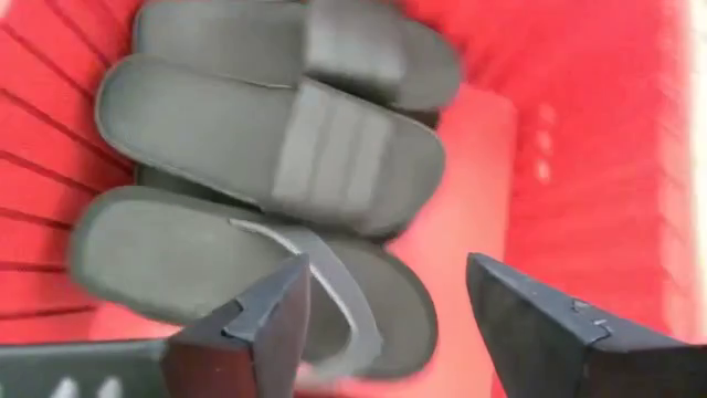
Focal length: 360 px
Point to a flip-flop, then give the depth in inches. <211, 260>, 9.6 in
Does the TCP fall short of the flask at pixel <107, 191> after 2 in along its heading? There isn't a flask in this view.
